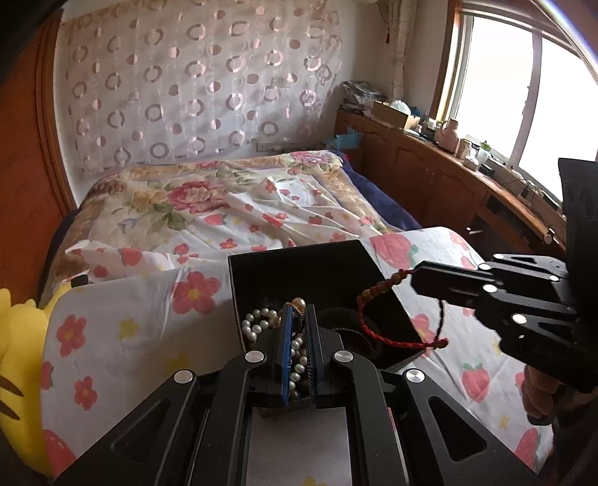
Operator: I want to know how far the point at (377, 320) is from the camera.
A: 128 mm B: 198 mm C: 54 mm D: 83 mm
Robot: B: 198 mm
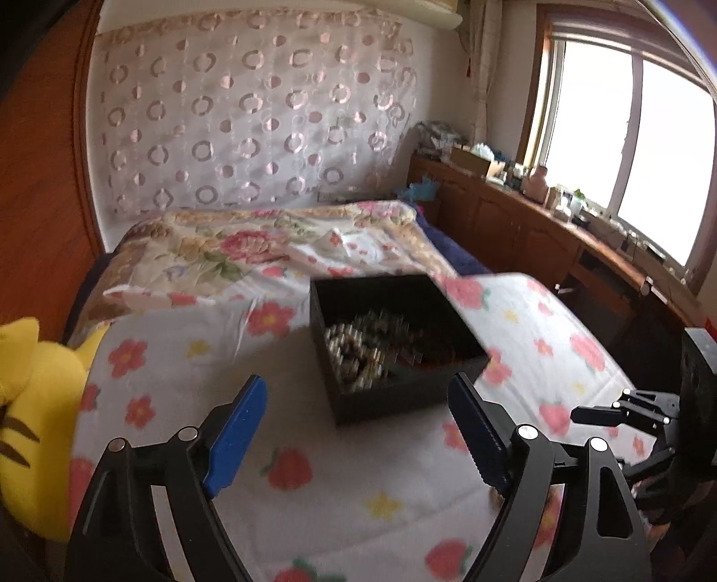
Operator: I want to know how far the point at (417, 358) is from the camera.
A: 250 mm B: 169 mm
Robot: A: 250 mm
